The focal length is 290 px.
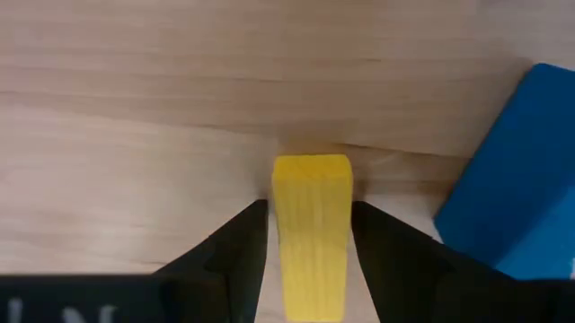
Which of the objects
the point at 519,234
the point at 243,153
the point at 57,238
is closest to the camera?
the point at 519,234

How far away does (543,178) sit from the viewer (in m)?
0.073

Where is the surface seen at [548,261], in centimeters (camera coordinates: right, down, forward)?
(6.7, 2.5, 7.4)

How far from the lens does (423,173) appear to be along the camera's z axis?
98 mm

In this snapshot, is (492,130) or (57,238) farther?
(57,238)

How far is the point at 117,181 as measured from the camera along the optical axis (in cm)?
10.6

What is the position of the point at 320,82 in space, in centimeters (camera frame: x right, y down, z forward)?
(1.0, -2.4, 8.6)

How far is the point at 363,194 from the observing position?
103 millimetres

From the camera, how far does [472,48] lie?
0.079m

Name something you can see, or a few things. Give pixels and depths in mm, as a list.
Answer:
- blue block (516,194): 78 mm
- yellow bar block (311,235): 96 mm

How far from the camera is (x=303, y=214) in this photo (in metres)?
0.092

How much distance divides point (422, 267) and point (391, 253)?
13 millimetres

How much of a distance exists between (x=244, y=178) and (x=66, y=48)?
2.63 inches

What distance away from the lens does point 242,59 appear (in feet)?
0.278

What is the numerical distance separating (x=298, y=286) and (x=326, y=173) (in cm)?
4.7

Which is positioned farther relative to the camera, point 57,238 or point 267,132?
point 57,238

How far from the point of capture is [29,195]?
11.1 centimetres

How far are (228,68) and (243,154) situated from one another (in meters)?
0.028
